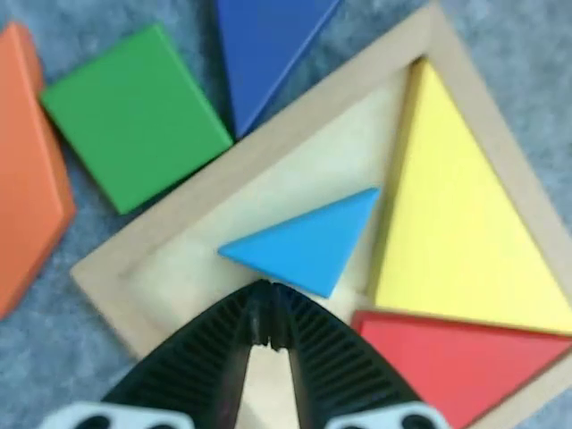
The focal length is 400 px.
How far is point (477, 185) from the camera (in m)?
0.112
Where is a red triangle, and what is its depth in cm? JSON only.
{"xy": [447, 353], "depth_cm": 11.9}
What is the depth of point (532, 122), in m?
0.120
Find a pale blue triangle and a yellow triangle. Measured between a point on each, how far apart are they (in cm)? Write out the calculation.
Pale blue triangle: at (308, 246), depth: about 11.2 cm
Yellow triangle: at (465, 242), depth: about 11.4 cm
Difference across the image: about 4.4 cm
Depth difference = 11.4 - 11.2 = 0.2 cm
Distance = sqrt(difference across the image^2 + depth difference^2) = sqrt(4.4^2 + 0.2^2) = 4.4 cm
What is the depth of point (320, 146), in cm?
11.1
